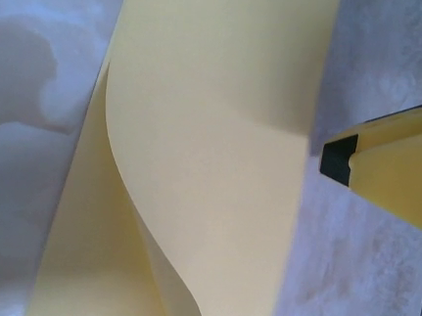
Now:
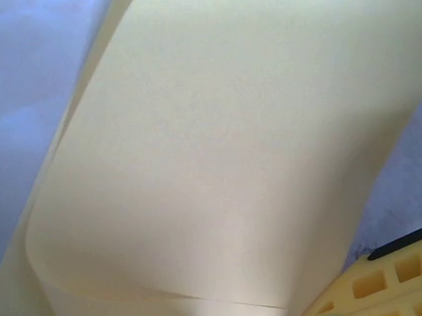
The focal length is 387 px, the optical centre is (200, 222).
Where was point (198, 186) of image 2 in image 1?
[208, 150]
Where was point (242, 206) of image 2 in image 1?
[227, 170]
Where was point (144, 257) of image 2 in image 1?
[178, 181]
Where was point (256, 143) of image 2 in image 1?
[239, 136]
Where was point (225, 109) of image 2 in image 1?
[228, 111]
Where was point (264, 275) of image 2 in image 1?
[231, 218]
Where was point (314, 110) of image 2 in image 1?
[270, 127]
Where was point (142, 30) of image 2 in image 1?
[199, 59]
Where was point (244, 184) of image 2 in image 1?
[229, 157]
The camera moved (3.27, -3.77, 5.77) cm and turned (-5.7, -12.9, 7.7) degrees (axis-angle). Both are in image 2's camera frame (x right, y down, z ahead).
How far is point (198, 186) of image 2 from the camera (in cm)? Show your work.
Same point in image 1: (208, 150)
Lens distortion: small
With the camera's turn undone = (208, 150) rotated by (5.7, 12.9, -7.7) degrees = (285, 100)
Disparity in x = 285 − 198 = 87 px
Pixels from centre = 285 − 200 = 85 px
Depth = (focal length × move right − pixels from centre × move ahead) ÷ disparity = (387 × 3.27 − 85 × 5.77) ÷ 87 = (1265.49 − 490.45) ÷ 87 = 775.04 ÷ 87 = 8.9 cm
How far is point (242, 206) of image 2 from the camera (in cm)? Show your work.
Same point in image 1: (227, 170)
Lens distortion: small
With the camera's turn undone = (227, 170) rotated by (5.7, 12.9, -7.7) degrees = (308, 118)
Disparity in y = 118 − 206 = -88 px
Pixels from centre = 118 − 222 = -104 px
Depth = (focal length × move down − pixels from centre × move ahead) ÷ disparity = (387 × (-3.77) − (-104) × 5.77) ÷ (-88) = (-1458.99 − (-600.08)) ÷ (-88) = -858.91 ÷ (-88) = 9.8 cm
